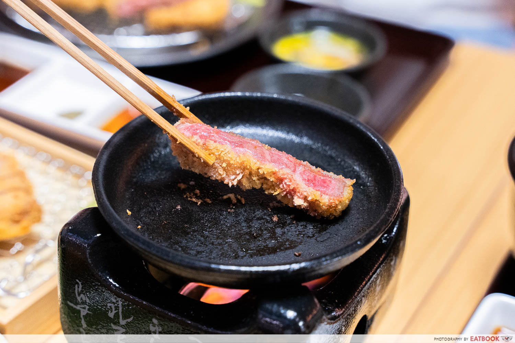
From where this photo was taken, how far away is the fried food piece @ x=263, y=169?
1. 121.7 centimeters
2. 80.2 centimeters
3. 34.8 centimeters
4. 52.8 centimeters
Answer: 3
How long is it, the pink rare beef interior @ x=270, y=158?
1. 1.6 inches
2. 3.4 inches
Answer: 2
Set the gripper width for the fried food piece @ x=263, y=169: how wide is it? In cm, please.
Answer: 2.0 centimeters.
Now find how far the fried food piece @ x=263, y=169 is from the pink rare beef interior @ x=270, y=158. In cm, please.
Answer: 0.9 centimeters.
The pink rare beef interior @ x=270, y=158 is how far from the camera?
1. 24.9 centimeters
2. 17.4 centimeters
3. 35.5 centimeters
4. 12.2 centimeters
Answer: 3
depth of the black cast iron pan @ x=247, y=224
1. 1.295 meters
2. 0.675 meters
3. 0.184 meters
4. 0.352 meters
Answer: 4
